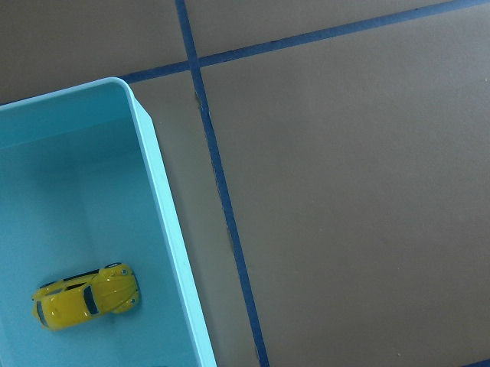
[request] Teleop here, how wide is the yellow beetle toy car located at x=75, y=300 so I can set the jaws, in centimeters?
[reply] 4.8 centimeters.
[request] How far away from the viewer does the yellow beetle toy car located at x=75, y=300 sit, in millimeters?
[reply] 346 millimeters.
